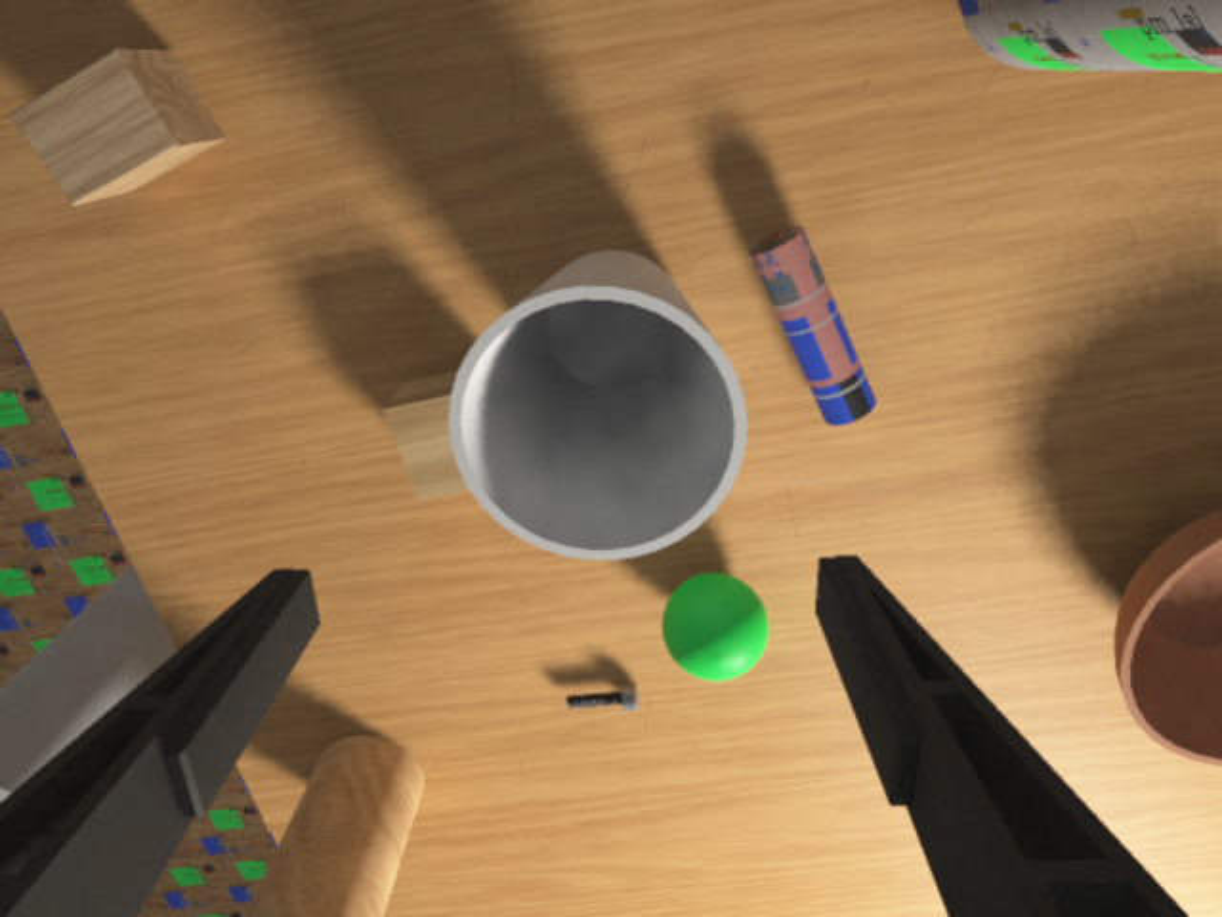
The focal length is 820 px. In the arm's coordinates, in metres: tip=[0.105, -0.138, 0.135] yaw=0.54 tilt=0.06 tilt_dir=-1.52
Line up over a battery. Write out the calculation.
Battery: at (814, 325)
Spot straight below the gripper: (614, 282)
Gap right in the image ≈ 0.064 m
Gap up in the image ≈ -0.012 m
Image right, in the arm's axes = (cos(yaw), sin(yaw)) = (cos(0.54), sin(0.54)) = (0.858, 0.514)
Image up, in the arm's axes = (-sin(yaw), cos(yaw)) = (-0.514, 0.858)
Move = gap right · image right + gap up · image up = 0.064 · (0.858, 0.514) + (-0.012) · (-0.514, 0.858) = (0.061, 0.023) m
New position = tip + move = (0.105, -0.138) + (0.061, 0.023) = (0.166, -0.115) m
Distance to move = √(0.061² + 0.023²) = 0.065 m
Lined up before the move (within 0.02 m)? 0.065 ≥ 0.02, so no
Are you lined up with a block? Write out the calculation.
Block: at (426, 434)
Spot straight below the gripper: (614, 282)
Gap right in the image ≈ -0.064 m
Gap up in the image ≈ -0.044 m
Image right, in the arm's axes = (cos(yaw), sin(yaw)) = (cos(0.54), sin(0.54)) = (0.858, 0.514)
Image up, in the arm's axes = (-sin(yaw), cos(yaw)) = (-0.514, 0.858)
Move = gap right · image right + gap up · image up = -0.064 · (0.858, 0.514) + (-0.044) · (-0.514, 0.858) = (-0.032, -0.071) m
New position = tip + move = (0.105, -0.138) + (-0.032, -0.071) = (0.073, -0.209) m
Distance to move = √((-0.032)² + (-0.071)²) = 0.078 m
Lined up (within 0.02 m)? 0.078 ≥ 0.02, so no
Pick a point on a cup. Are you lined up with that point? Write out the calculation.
Cup: at (598, 413)
Spot straight below the gripper: (614, 282)
Gap right in the image ≈ -0.006 m
Gap up in the image ≈ -0.039 m
Image right, in the arm's axes = (cos(yaw), sin(yaw)) = (cos(0.54), sin(0.54)) = (0.858, 0.514)
Image up, in the arm's axes = (-sin(yaw), cos(yaw)) = (-0.514, 0.858)
Move = gap right · image right + gap up · image up = -0.006 · (0.858, 0.514) + (-0.039) · (-0.514, 0.858) = (0.015, -0.037) m
New position = tip + move = (0.105, -0.138) + (0.015, -0.037) = (0.120, -0.175) m
Distance to move = √(0.015² + (-0.037)²) = 0.040 m
Lined up (within 0.02 m)? 0.040 ≥ 0.02, so no
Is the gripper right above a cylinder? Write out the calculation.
Cylinder: at (344, 833)
Spot straight below the gripper: (614, 282)
Gap right in the image ≈ -0.112 m
Gap up in the image ≈ -0.202 m
Image right, in the arm's axes = (cos(yaw), sin(yaw)) = (cos(0.54), sin(0.54)) = (0.858, 0.514)
Image up, in the arm's axes = (-sin(yaw), cos(yaw)) = (-0.514, 0.858)
Move = gap right · image right + gap up · image up = -0.112 · (0.858, 0.514) + (-0.202) · (-0.514, 0.858) = (0.008, -0.231) m
New position = tip + move = (0.105, -0.138) + (0.008, -0.231) = (0.113, -0.369) m
Distance to move = √(0.008² + (-0.231)²) = 0.231 m
Lined up (within 0.02 m)? 0.231 ≥ 0.02, so no
